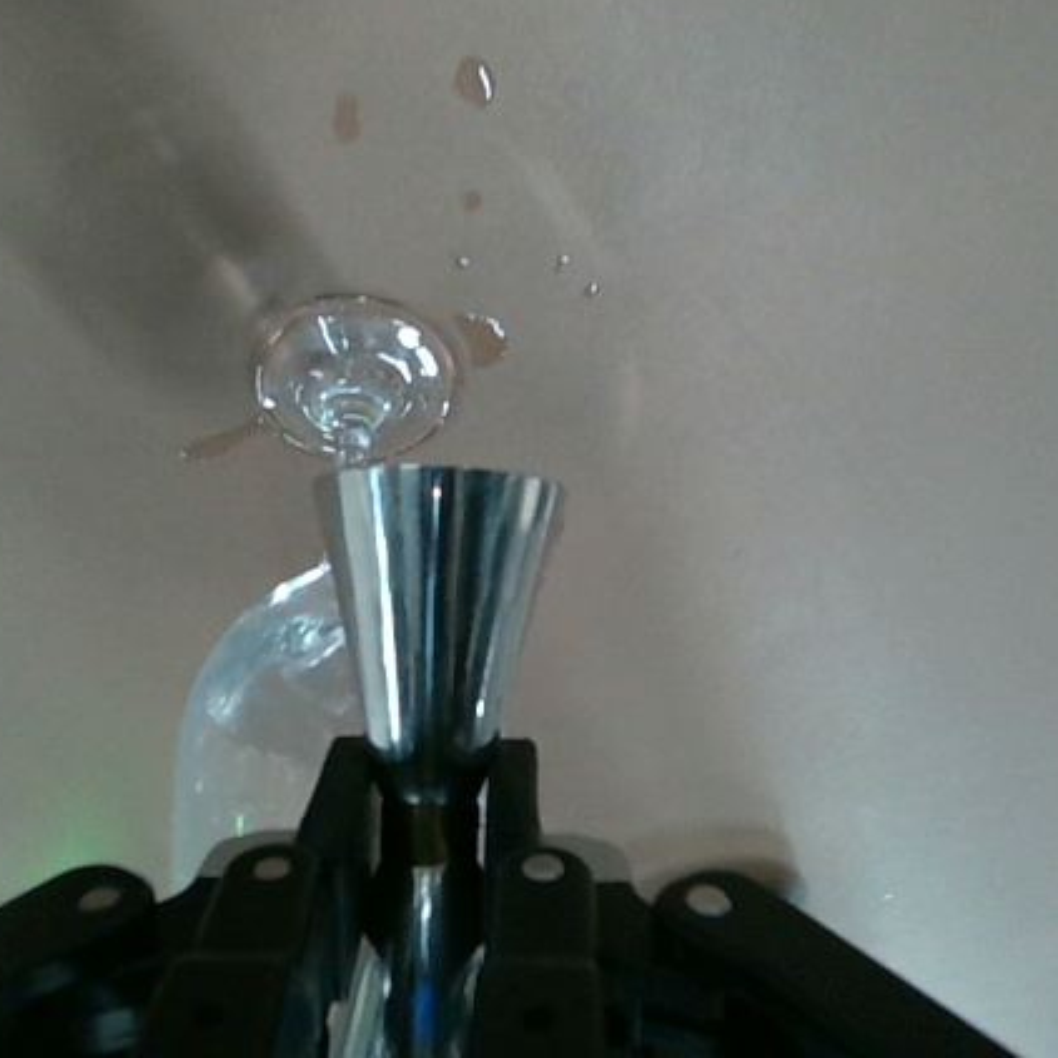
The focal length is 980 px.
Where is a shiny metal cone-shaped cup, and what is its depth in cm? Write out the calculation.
Location: (437, 550)
Edge pixels: (438, 467), (438, 803)
Size in pixels = 803 - 467 = 336 px
Actual size ~ 4.9 cm
Depth = focal length * actual size / size in pixels = 980 * 4.9 / 336 = 14.3 cm
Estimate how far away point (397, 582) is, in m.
0.141
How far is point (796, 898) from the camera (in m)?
0.667
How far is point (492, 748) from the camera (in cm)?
15.0
